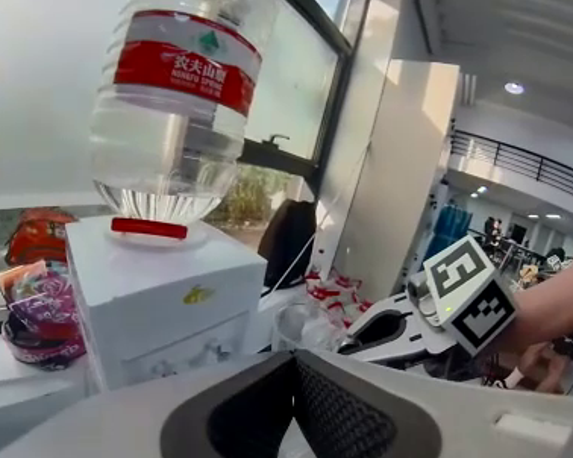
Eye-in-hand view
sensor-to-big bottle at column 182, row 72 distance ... 233 millimeters
